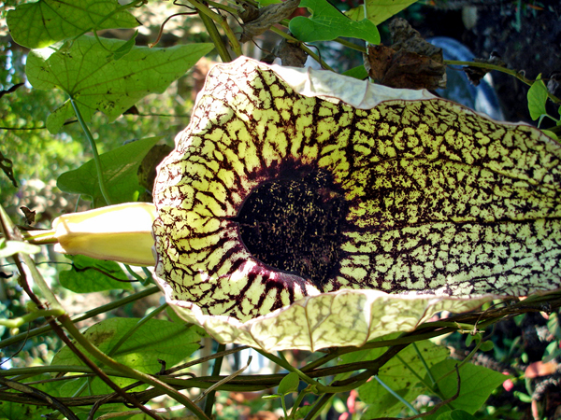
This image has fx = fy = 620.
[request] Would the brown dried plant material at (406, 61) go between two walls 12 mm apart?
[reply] no
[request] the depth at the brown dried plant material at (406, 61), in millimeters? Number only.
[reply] 271
